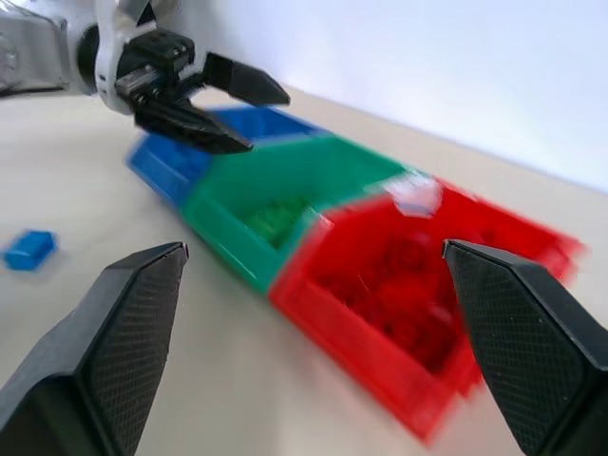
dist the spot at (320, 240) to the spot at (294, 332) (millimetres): 64
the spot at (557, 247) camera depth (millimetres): 244
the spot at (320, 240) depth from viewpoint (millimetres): 236
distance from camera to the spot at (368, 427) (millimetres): 194
